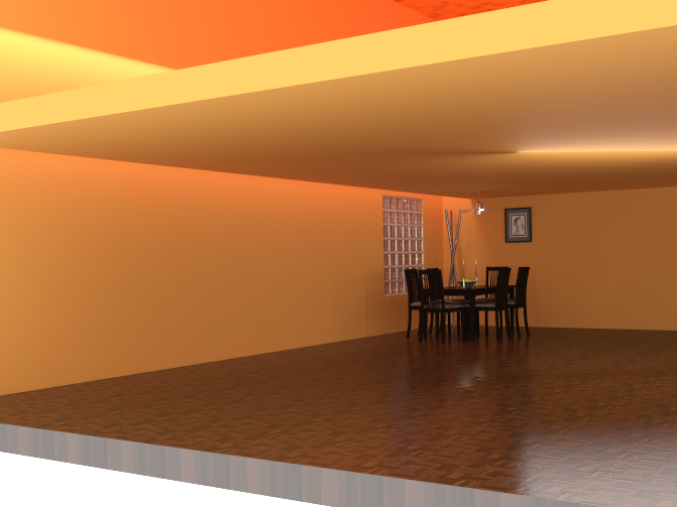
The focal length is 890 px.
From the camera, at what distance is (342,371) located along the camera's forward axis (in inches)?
291

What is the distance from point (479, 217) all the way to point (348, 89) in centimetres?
822

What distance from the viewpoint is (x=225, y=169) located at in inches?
300

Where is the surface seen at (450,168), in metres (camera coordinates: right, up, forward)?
(0.99, 0.75, 8.01)

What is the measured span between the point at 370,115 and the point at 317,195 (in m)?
4.91

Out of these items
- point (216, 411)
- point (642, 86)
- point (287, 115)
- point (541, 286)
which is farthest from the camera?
point (541, 286)

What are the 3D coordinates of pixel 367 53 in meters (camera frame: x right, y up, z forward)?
(0.12, 0.85, 3.83)

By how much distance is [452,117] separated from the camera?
5087mm

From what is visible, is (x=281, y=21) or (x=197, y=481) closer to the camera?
(x=197, y=481)

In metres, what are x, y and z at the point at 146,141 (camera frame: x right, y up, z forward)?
(-1.24, 0.72, 5.74)

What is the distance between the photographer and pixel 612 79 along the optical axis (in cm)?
410

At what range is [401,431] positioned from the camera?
4.77 meters

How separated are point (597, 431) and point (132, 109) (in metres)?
2.93

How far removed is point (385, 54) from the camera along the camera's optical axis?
3.78 meters

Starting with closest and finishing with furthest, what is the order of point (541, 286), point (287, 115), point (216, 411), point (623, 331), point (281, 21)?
point (287, 115) → point (216, 411) → point (281, 21) → point (623, 331) → point (541, 286)

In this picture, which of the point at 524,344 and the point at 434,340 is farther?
the point at 434,340

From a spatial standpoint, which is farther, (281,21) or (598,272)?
(598,272)

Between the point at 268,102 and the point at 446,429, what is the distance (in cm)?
197

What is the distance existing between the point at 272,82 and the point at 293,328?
5.51 metres

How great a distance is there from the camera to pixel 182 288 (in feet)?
26.1

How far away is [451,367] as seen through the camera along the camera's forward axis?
7.56 meters

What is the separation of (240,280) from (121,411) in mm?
3233

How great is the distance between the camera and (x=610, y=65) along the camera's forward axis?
12.5ft
